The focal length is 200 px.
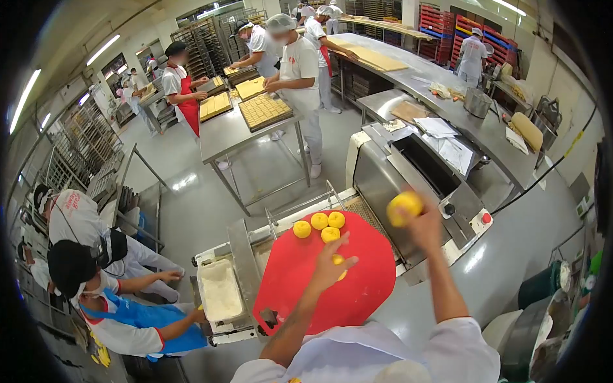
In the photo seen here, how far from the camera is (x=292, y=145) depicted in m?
1.994

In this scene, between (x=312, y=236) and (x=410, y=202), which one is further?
(x=312, y=236)

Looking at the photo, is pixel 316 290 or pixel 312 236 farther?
pixel 312 236

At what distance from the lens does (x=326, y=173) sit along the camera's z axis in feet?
7.117

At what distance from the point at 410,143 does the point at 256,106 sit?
1092 millimetres

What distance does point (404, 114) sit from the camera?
1215mm

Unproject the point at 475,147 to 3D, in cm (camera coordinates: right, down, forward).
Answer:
(118.0, -30.0, 98.4)

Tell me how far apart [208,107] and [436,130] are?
175.4 centimetres

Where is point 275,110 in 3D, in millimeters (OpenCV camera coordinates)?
(-209, -545, 1248)

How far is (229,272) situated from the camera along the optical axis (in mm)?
692

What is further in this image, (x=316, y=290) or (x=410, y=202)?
(x=316, y=290)

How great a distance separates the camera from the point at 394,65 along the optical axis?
1.493 meters

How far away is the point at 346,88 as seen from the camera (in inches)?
85.20

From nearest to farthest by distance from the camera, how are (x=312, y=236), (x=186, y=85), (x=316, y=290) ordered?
(x=316, y=290)
(x=312, y=236)
(x=186, y=85)

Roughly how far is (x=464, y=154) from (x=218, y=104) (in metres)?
1.898

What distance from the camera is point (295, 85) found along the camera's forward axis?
1.298 metres

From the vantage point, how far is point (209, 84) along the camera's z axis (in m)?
1.542

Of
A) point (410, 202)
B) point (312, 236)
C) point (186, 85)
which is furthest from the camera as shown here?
point (186, 85)

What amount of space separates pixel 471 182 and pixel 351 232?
6.049ft

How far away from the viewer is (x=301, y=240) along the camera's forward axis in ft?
2.154

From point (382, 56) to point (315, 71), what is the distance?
3.434ft

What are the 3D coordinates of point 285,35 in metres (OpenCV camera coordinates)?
(-0.147, -1.096, 1.082)

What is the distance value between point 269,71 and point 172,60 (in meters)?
1.043
